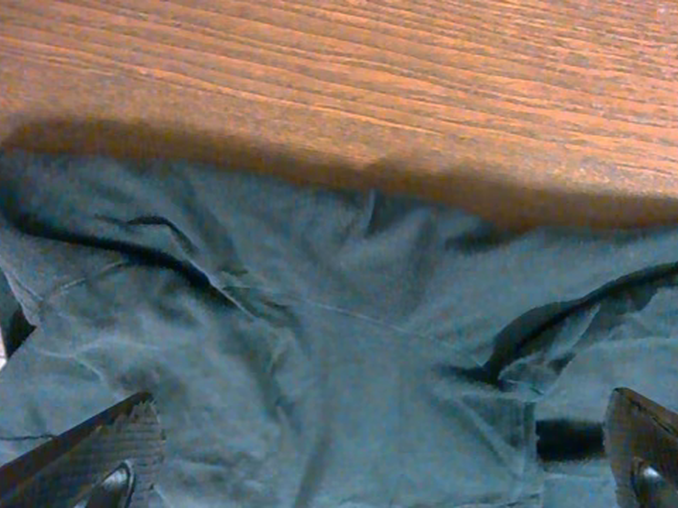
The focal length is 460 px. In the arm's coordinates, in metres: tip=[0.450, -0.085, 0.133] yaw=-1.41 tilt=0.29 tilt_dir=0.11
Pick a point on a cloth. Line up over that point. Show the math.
Cloth: at (358, 325)
Going straight down, the gripper lands at: (380, 284)
Offset right in the image ≈ -0.011 m
Offset up in the image ≈ -0.022 m
Image right, in the arm's axes = (cos(yaw), sin(yaw)) = (cos(-1.41), sin(-1.41)) = (0.160, -0.987)
Image up, in the arm's axes = (-sin(yaw), cos(yaw)) = (0.987, 0.160)
Move = offset right × image right + offset up × image up = -0.011 × (0.160, -0.987) + (-0.022) × (0.987, 0.160) = (-0.023, 0.007) m
Target = tip + move = (0.450, -0.085) + (-0.023, 0.007) = (0.427, -0.078) m
Length of the move = √((-0.023)² + 0.007²) = 0.024 m
Already lined up (within 0.02 m)? 0.024 ≥ 0.02, so no
